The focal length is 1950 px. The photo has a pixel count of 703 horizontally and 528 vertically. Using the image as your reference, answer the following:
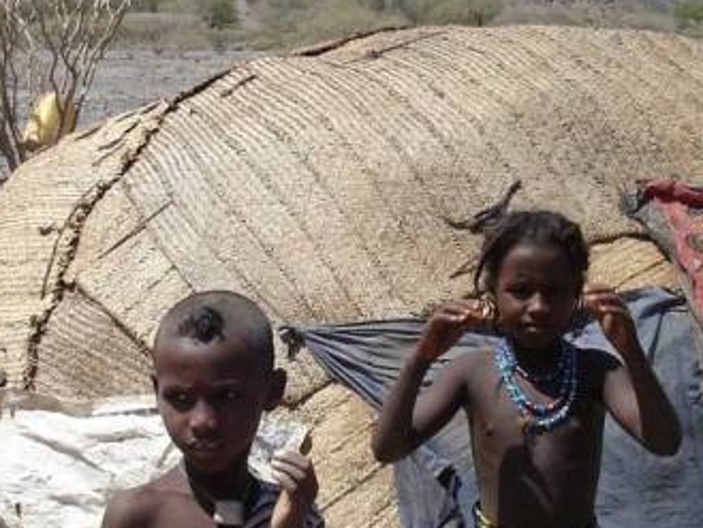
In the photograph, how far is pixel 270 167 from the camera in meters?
5.33

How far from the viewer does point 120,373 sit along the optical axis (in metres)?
5.15

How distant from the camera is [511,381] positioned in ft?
10.7

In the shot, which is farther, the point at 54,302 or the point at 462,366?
the point at 54,302

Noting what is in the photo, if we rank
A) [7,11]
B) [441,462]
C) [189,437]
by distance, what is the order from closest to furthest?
1. [189,437]
2. [441,462]
3. [7,11]

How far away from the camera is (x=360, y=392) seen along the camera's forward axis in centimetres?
486

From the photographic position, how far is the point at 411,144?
209 inches

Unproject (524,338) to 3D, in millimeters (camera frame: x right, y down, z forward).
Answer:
(285, 124, 3239)

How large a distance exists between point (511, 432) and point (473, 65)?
2.58m

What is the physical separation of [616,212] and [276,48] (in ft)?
84.7

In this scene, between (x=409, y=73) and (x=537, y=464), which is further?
(x=409, y=73)

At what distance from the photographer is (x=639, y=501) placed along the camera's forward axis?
15.5 feet

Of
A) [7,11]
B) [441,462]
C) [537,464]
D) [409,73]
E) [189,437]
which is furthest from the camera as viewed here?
[7,11]

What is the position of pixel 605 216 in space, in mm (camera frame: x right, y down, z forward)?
(668, -122, 5187)

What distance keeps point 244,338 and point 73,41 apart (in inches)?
387

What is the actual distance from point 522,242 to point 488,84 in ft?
7.96

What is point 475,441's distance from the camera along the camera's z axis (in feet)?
10.9

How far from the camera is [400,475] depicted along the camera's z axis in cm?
482

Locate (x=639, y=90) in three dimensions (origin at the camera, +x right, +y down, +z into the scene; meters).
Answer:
(0.82, -0.49, 5.64)

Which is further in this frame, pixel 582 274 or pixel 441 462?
pixel 441 462

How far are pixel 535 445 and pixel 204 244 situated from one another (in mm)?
2116

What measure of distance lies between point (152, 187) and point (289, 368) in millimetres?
789

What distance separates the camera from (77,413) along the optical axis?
511 centimetres
